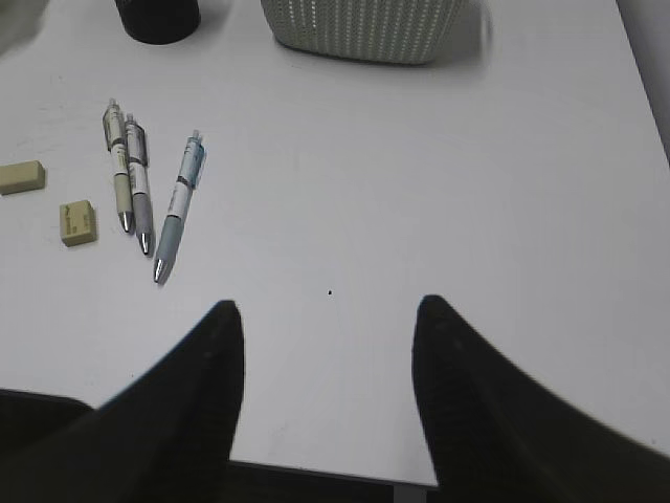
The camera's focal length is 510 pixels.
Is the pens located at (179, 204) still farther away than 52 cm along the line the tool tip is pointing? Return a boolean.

false

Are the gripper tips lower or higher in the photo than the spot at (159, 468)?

higher

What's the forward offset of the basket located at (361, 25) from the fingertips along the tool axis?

38.8 cm

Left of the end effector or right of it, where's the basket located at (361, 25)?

right

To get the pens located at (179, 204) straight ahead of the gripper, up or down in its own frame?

down

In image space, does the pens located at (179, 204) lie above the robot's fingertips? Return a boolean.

true

